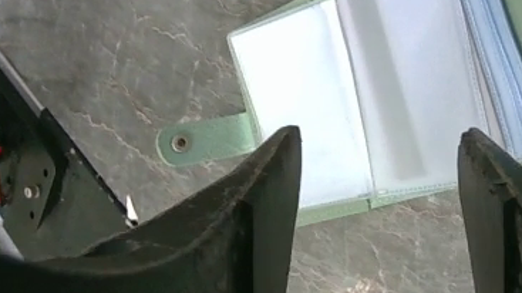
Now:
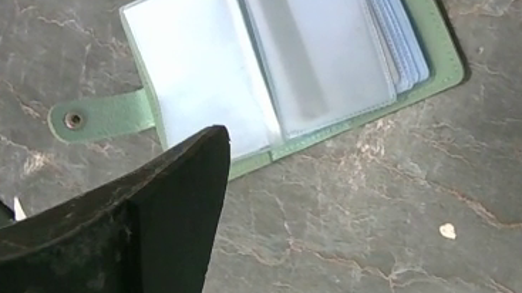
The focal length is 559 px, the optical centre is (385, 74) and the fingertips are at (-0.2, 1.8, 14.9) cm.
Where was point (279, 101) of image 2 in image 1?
[379, 153]
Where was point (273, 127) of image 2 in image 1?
[370, 177]
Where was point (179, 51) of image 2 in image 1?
[282, 84]
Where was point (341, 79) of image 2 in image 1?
[441, 143]
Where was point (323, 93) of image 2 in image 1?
[421, 154]
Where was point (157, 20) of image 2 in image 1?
[263, 50]
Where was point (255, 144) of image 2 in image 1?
[352, 190]
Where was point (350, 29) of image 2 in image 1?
[455, 89]
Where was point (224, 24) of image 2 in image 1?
[328, 64]
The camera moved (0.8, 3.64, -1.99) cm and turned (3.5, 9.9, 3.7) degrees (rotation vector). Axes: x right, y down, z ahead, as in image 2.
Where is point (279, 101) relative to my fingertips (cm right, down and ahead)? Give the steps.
In image 1: (379, 153)
Lens distortion: small
Corrected for the turn = (379, 153) rotated by (-3.5, -9.9, -3.7) degrees = (287, 193)
Shift in y = 193 - 101 = 92 px
Pixels from centre = 193 - 74 = 119 px
Depth = (focal length × move down - pixels from centre × move ahead) / shift = (559 × 3.64 - 119 × (-1.99)) / 92 = (2034.76 - (-236.81)) / 92 = 2271.57 / 92 = 24.7 cm
Right of the camera = (x - centre x) × depth / focal length = (279 - 385) × 24.7 / 559 = -4.7 cm
Down from the camera = (y - centre y) × depth / focal length = (101 - 74) × 24.7 / 559 = 1.2 cm
Offset = (right, down, depth) - fingertips = (-4.7, 1.2, 24.7) - (-0.2, 1.8, 14.9) = (-4.5, -0.6, 9.8) cm
Would the fingertips close on that exact spot? no
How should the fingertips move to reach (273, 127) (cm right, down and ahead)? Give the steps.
In image 1: (370, 177)
Lens distortion: small
Corrected for the turn = (370, 177) rotated by (-3.5, -9.9, -3.7) degrees = (279, 219)
Shift in y = 219 - 127 = 92 px
Pixels from centre = 219 - 74 = 145 px
Depth = (focal length × move down - pixels from centre × move ahead) / shift = (559 × 3.64 - 145 × (-1.99)) / 92 = (2034.76 - (-288.55)) / 92 = 2323.31 / 92 = 25.3 cm
Right of the camera = (x - centre x) × depth / focal length = (273 - 385) × 25.3 / 559 = -5.1 cm
Down from the camera = (y - centre y) × depth / focal length = (127 - 74) × 25.3 / 559 = 2.4 cm
Offset = (right, down, depth) - fingertips = (-5.1, 2.4, 25.3) - (-0.2, 1.8, 14.9) = (-4.9, 0.6, 10.4) cm
Would the fingertips close on that exact spot? no
